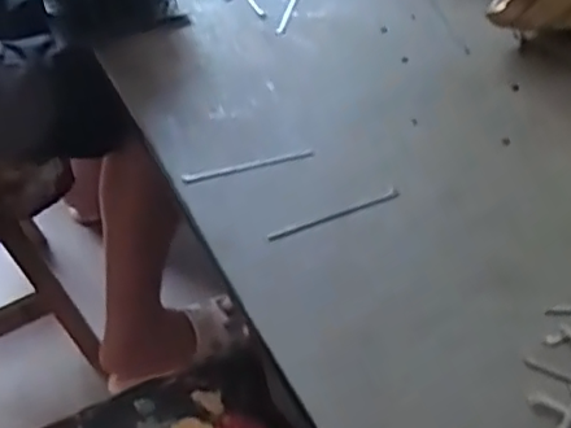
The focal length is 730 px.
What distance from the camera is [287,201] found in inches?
22.12

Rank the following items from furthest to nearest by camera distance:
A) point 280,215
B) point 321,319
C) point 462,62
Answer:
point 462,62 > point 280,215 > point 321,319

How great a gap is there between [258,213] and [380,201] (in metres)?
0.10

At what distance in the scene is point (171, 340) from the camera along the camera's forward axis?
103.9cm

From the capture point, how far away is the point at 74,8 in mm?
738

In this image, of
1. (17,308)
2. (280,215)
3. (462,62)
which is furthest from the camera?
(17,308)

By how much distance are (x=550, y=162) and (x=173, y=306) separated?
0.61 meters

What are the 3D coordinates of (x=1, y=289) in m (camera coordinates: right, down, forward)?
(-0.476, 0.127, 1.214)

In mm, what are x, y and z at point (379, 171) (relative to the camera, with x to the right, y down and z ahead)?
(76, -34, 585)

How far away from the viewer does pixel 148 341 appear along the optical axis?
1.04 m

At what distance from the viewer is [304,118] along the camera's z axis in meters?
0.64

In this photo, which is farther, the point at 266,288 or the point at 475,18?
the point at 475,18

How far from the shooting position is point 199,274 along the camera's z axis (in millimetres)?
1179

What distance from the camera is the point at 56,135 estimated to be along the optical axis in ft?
2.65

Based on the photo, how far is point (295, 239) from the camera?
1.777 feet

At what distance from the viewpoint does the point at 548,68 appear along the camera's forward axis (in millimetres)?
701

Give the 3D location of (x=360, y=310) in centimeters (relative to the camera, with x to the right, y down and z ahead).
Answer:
(5.2, 6.7, 50.2)

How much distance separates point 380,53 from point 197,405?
387 millimetres

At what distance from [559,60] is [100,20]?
46.7cm

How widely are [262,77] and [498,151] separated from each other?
227mm

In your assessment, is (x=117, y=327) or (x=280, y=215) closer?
(x=280, y=215)

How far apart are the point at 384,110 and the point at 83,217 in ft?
2.49

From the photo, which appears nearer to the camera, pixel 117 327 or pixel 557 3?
pixel 557 3
